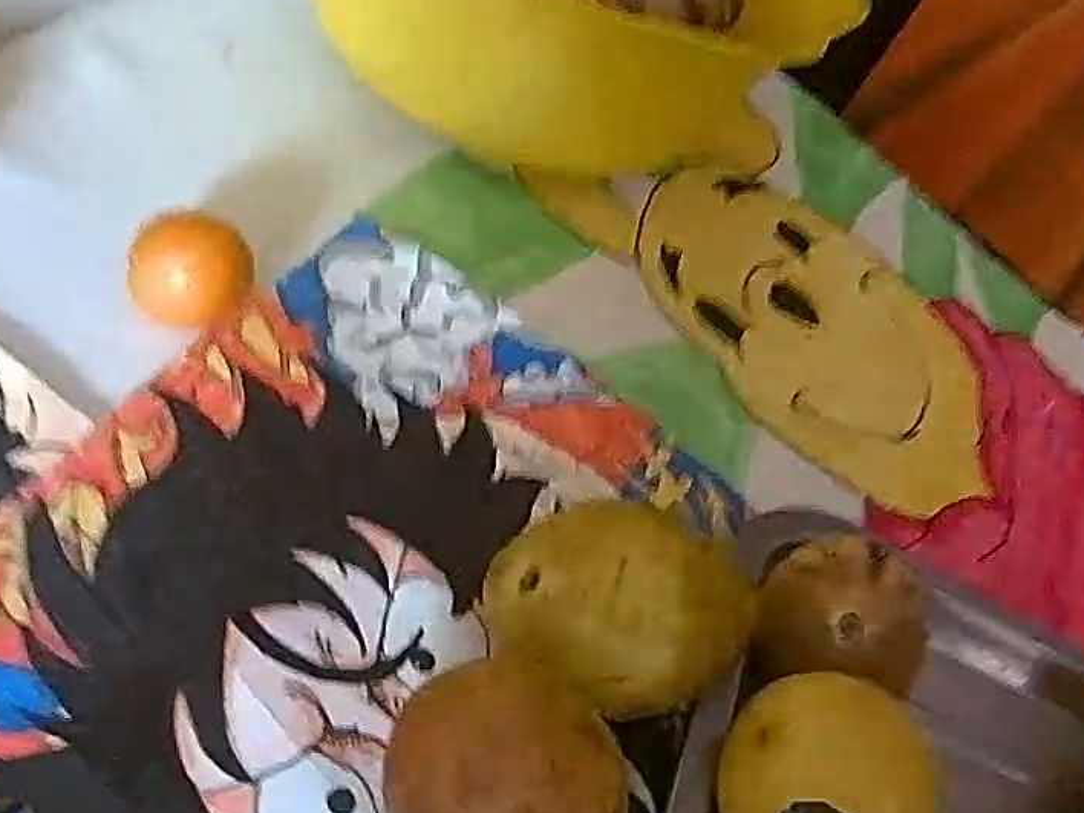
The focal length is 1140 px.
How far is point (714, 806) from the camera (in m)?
0.273
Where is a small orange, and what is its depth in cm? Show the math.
Position in the image: (190, 264)
Edges: (126, 272), (254, 272)
Size in pixels = 254 − 126 = 128 px
Actual size ≈ 3.5 cm
Distance from the camera = focal length × actual size / size in pixels = 1140 × 3.5 / 128 = 31.2 cm
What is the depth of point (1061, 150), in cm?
62.6
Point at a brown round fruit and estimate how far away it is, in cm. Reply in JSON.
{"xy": [841, 616], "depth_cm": 28.7}
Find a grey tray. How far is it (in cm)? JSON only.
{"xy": [994, 685], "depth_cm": 33.4}
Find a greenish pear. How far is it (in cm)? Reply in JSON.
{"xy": [619, 608], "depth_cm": 25.1}
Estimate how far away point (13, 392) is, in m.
0.282
